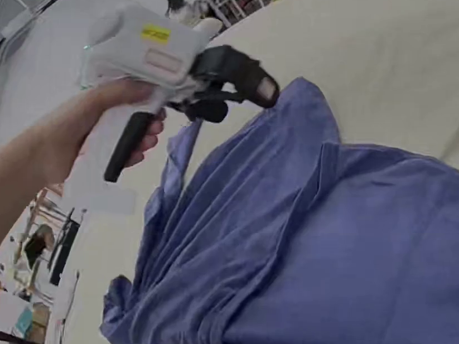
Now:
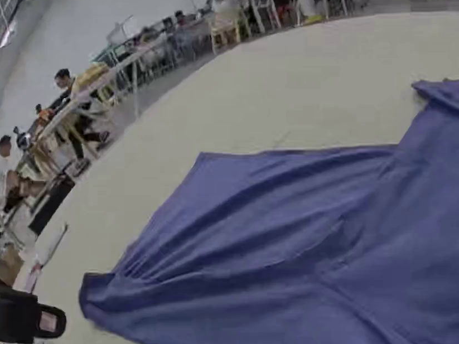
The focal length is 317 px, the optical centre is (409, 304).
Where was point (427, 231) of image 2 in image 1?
out of view
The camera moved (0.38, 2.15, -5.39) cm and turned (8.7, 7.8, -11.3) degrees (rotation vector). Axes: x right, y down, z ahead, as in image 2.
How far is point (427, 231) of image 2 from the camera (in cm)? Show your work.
Match in image 1: out of view, so can't triangulate
Depth by eye ≈ 28.3 cm
